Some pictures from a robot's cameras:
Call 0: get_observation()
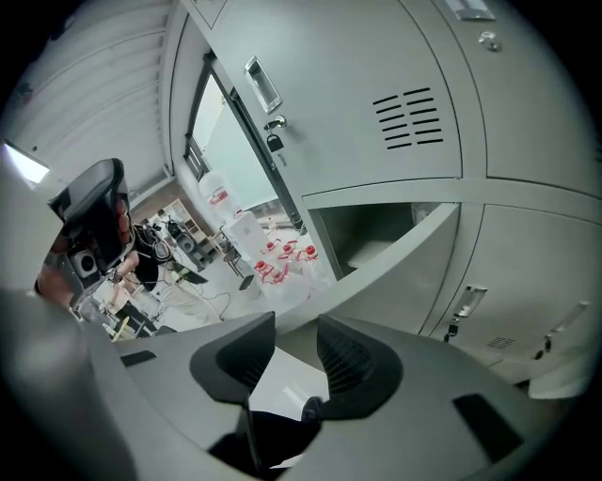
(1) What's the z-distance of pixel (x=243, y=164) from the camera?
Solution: 165 centimeters
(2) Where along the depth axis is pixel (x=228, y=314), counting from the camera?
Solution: 155 centimeters
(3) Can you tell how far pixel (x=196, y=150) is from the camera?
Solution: 218 centimeters
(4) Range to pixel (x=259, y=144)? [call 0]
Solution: 116 centimeters
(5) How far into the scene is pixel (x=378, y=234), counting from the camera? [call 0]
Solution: 42 centimeters
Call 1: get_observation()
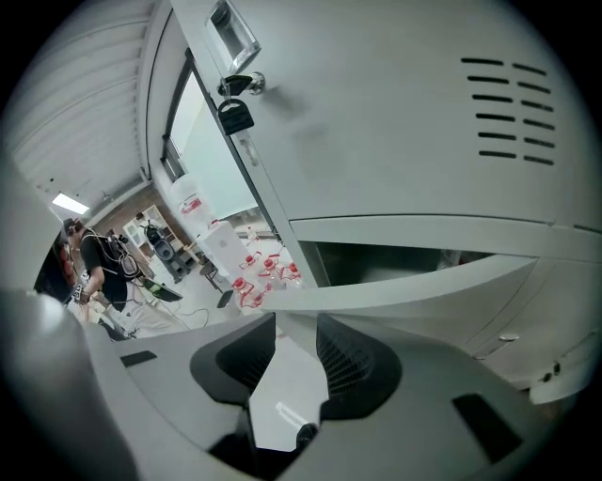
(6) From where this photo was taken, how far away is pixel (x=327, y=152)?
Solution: 10 centimeters
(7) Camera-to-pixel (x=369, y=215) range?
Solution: 12 centimeters
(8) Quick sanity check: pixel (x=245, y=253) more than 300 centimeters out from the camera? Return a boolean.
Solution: false
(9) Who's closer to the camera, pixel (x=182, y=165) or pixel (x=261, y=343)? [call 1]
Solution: pixel (x=261, y=343)
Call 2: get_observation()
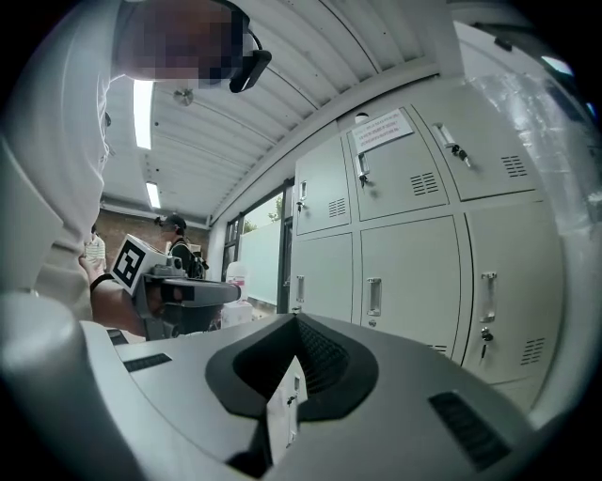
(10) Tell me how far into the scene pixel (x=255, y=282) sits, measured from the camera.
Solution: 248 centimeters
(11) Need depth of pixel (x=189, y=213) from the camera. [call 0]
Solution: 356 centimeters
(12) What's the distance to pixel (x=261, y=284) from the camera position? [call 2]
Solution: 230 centimeters
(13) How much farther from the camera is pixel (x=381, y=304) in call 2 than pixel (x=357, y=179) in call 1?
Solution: 24 centimeters
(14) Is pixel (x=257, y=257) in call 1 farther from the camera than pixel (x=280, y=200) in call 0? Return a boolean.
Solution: false
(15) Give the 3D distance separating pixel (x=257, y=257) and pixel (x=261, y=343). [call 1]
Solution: 126 centimeters
